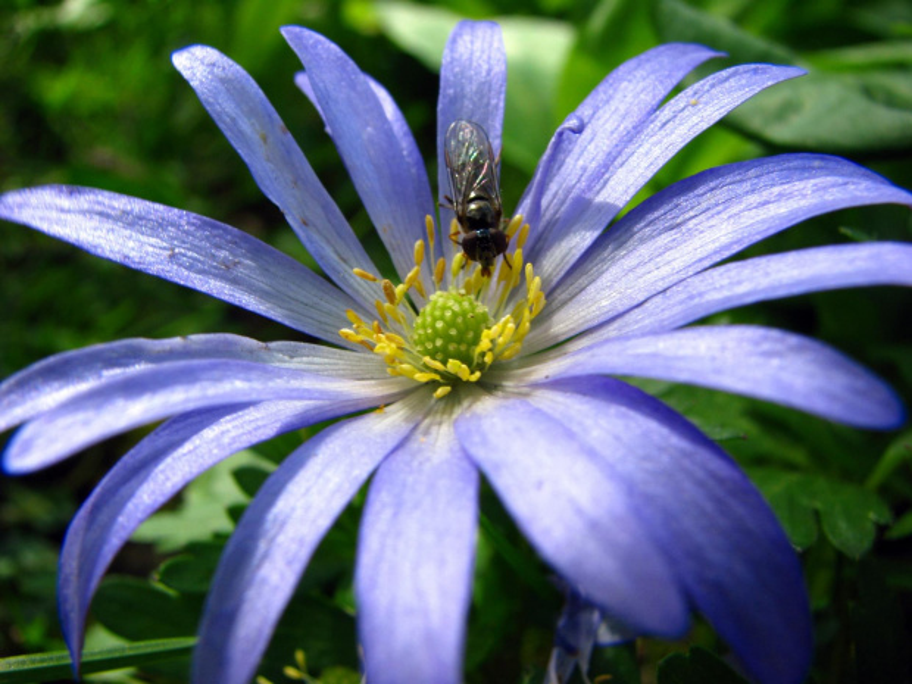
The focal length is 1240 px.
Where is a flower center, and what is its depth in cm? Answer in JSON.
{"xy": [450, 315], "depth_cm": 6.5}
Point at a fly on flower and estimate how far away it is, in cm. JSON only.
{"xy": [474, 193], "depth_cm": 6.6}
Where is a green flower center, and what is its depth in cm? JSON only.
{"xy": [450, 327], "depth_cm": 6.5}
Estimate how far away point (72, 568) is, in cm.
5.2
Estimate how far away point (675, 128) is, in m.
0.059
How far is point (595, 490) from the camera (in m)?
0.048
